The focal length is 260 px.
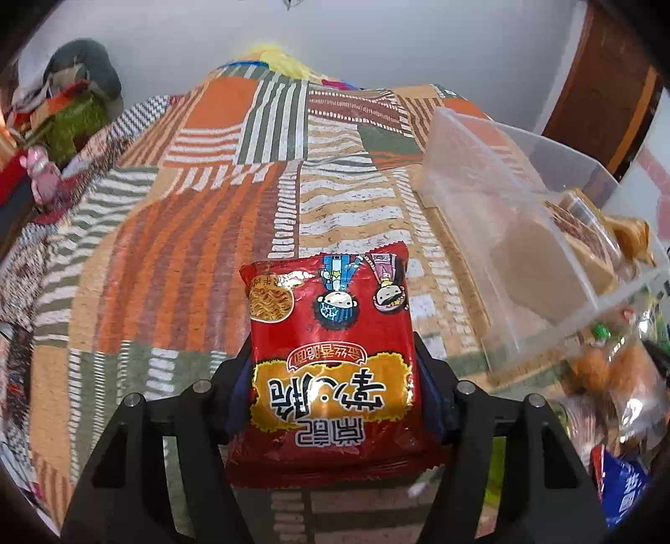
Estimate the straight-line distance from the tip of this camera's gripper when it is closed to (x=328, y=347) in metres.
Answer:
0.04

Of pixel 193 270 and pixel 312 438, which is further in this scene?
pixel 193 270

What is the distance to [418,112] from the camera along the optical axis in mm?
448

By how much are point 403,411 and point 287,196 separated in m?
0.17

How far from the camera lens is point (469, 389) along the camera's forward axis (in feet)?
0.23

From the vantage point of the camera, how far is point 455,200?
15.1 cm

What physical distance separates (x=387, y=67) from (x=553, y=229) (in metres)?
1.52

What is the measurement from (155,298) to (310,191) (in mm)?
141

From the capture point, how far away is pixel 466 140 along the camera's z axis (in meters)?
0.12

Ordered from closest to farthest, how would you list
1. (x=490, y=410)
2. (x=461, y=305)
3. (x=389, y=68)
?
(x=490, y=410) < (x=461, y=305) < (x=389, y=68)

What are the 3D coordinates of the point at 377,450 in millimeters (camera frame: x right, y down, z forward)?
(14, 62, 72)

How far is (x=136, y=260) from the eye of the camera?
0.16 metres

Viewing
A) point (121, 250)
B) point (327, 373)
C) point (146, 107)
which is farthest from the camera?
point (146, 107)

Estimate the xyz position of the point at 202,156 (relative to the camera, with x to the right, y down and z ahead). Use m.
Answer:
(-0.198, -0.171, 0.321)

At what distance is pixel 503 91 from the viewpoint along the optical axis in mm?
1193

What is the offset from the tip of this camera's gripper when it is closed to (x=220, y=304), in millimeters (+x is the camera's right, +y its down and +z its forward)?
(-67, -16, 8)

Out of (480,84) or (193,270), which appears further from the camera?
(480,84)

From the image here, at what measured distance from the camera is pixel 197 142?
0.33m

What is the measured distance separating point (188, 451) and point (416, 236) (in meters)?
0.16

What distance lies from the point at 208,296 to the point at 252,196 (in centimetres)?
10.1

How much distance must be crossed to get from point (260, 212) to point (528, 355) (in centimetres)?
19.3

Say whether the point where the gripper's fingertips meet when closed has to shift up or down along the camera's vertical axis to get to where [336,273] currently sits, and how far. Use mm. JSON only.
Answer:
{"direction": "up", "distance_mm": 34}

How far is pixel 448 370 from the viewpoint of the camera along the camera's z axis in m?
0.08

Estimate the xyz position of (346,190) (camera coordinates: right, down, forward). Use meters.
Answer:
(0.008, -0.064, 0.197)

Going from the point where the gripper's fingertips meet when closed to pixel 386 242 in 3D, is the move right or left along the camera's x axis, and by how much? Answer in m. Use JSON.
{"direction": "right", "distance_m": 0.032}

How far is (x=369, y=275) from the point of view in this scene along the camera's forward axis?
0.10 metres
